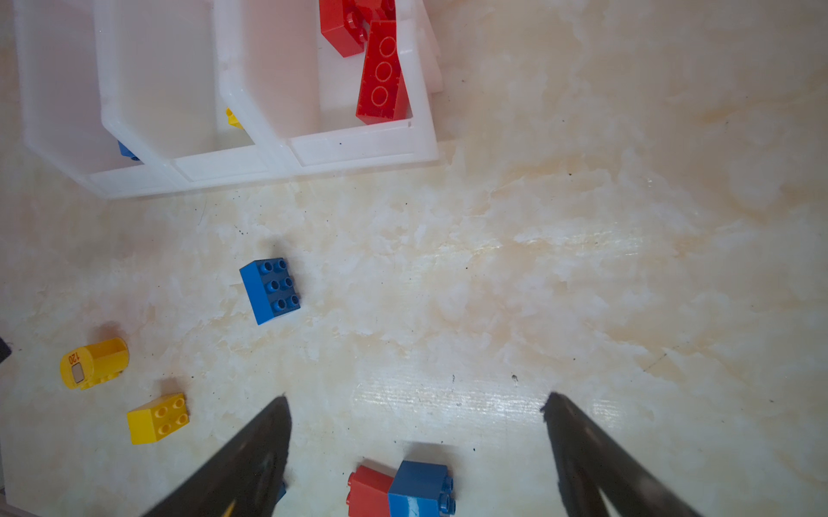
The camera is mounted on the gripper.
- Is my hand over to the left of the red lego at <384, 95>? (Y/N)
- N
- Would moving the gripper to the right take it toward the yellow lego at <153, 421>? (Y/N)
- N
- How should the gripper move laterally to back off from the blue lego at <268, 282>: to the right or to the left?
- Right
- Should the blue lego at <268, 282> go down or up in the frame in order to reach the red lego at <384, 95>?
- Up
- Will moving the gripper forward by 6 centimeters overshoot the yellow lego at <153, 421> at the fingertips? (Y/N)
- N
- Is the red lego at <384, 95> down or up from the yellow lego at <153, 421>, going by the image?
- Up
